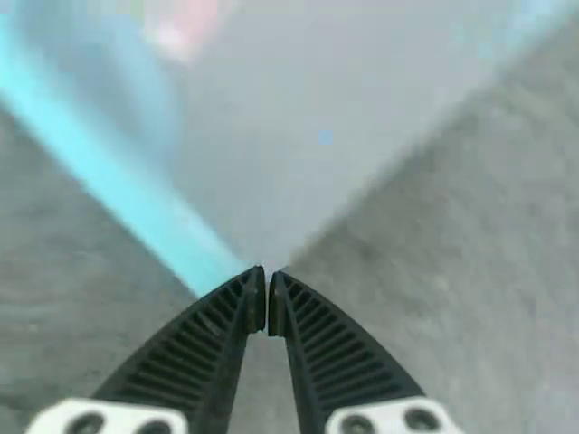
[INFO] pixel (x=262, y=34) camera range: 15.7 centimeters
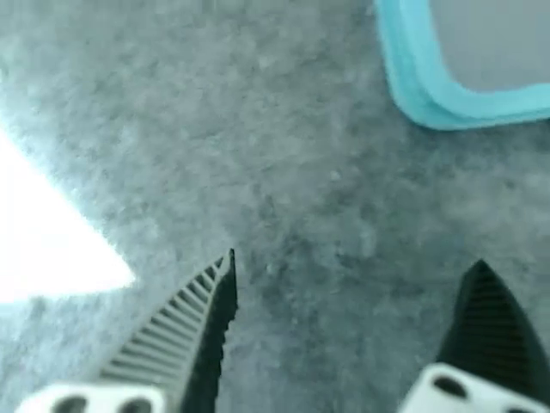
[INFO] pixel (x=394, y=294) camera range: 13.7 centimeters
